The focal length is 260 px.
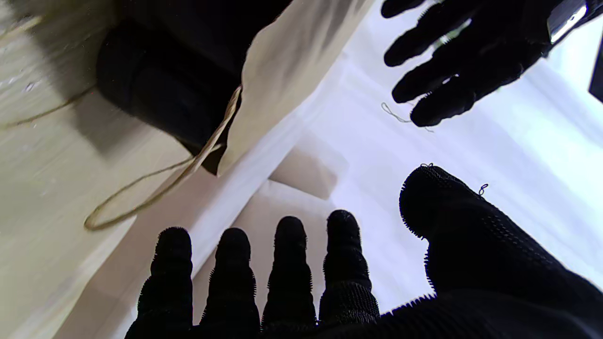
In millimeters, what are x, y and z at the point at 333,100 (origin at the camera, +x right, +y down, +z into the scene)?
(87, -164, 597)

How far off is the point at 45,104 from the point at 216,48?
0.423 ft

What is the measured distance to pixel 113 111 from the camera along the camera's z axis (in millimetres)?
234

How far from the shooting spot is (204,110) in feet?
0.619

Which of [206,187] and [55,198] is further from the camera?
[206,187]

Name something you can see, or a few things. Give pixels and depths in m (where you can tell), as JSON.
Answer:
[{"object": "dark shoe", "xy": [159, 90], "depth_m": 0.183}, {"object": "string handle", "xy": [142, 198]}]

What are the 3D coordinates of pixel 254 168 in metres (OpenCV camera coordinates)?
(-0.084, -0.006, 0.527)

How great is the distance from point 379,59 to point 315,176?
13.96 inches

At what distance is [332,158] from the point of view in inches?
22.25

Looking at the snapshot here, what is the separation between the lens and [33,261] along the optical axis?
281 mm

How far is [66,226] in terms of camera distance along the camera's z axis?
0.954 feet

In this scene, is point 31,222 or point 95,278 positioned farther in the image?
point 95,278

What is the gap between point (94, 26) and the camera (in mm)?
162

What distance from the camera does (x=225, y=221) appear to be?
0.497 meters

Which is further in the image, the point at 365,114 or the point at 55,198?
the point at 365,114

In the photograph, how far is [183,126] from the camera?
0.197 meters

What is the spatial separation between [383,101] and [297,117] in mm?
221

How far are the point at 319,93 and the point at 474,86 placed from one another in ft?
1.553
